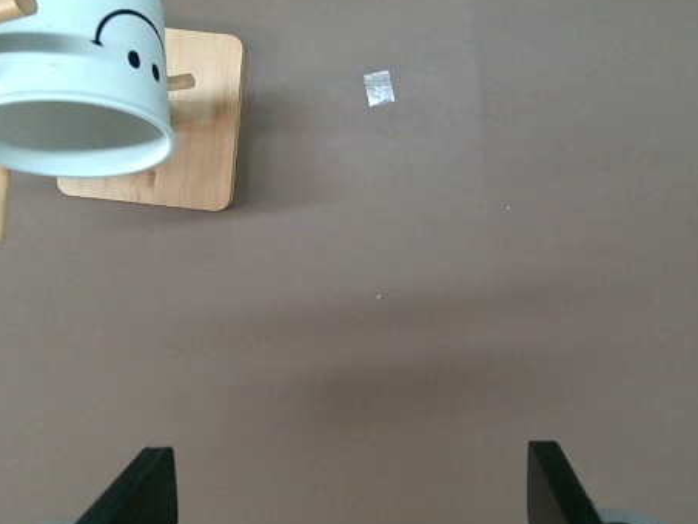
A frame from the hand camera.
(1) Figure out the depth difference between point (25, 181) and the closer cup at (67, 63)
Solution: About 12.1 inches.
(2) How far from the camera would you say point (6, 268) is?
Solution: About 23.3 inches.
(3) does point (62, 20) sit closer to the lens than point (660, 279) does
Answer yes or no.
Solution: Yes.
